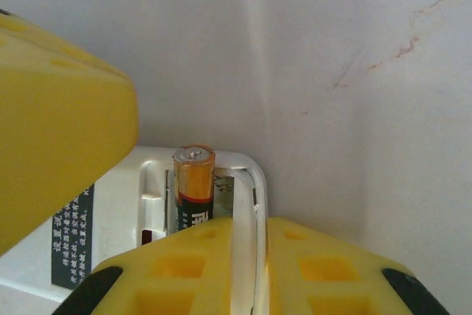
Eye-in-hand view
<question>Does the big blurred yellow block near (50, 141) have to move left or right to be centred horizontally in the picture?</question>
<answer>Right</answer>
<question>Which lateral direction should the end effector move to get clear of the remote control near (107, 224)?</question>
<answer>Right</answer>
<question>In the image, should the big blurred yellow block near (50, 141) move up or down to reach the remote control near (107, 224)?</question>
<answer>Down</answer>
<question>compared to the big blurred yellow block near (50, 141), is the remote control near (107, 224) closer to or farther from the camera?</question>
<answer>Farther</answer>
